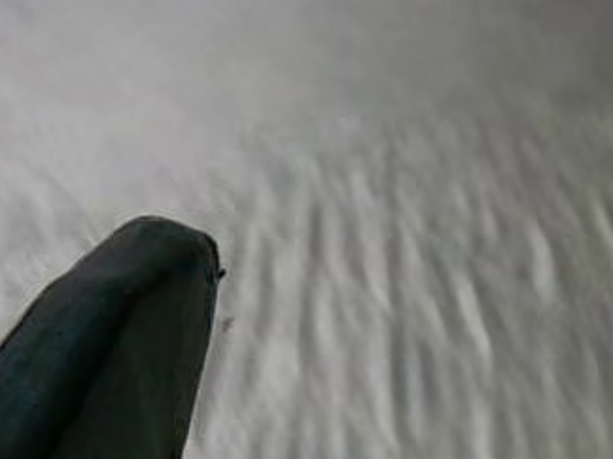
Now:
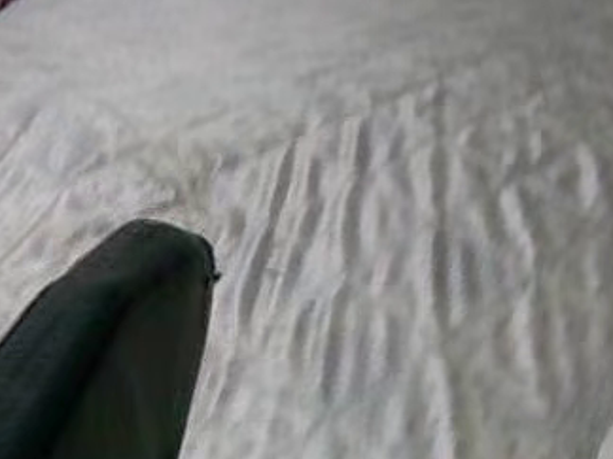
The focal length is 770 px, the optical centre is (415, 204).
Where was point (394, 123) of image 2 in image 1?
[345, 197]
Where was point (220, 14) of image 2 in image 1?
[161, 63]
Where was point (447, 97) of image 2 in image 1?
[398, 168]
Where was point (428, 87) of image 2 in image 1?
[377, 153]
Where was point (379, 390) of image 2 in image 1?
out of view
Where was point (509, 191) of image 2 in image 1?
[465, 280]
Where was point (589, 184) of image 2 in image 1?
[544, 272]
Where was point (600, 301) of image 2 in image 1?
[560, 411]
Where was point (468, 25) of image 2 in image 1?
[418, 84]
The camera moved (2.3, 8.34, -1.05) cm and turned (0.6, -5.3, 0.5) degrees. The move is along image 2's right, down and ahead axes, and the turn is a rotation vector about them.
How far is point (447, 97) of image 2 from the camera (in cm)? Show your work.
In image 1: (398, 168)
Lens distortion: small
Without the rotation = (398, 168) rotated by (-0.6, 5.3, -0.5) degrees = (469, 176)
Parallax in y = 176 - 97 = 79 px
Pixels from centre = 176 - 204 = -28 px
Depth = (focal length * move down - pixels from centre * move ahead) / parallax = (770 * 8.34 - (-28) * (-1.05)) / 79 = (6421.8 - 29.4) / 79 = 6392.4 / 79 = 80.9 cm
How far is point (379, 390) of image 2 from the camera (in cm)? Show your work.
In image 1: out of view, so can't triangulate
Estimated depth ≈ 48.9 cm
